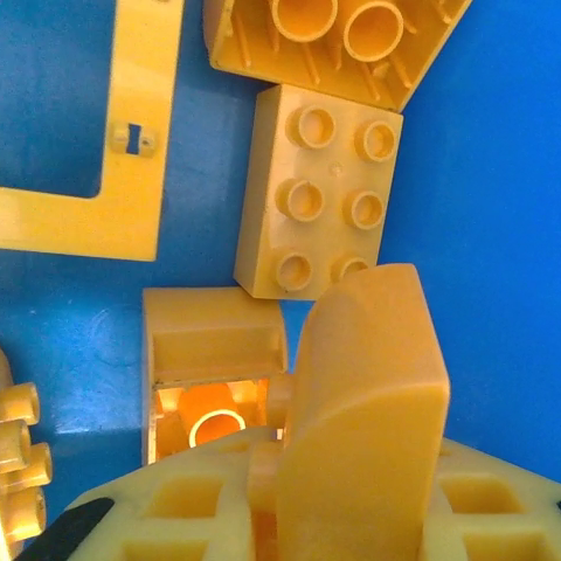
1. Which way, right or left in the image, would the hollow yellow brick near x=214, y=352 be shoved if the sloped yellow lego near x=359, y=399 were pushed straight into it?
left
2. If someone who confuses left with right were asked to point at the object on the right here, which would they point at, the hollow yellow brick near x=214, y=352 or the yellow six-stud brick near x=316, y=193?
the hollow yellow brick
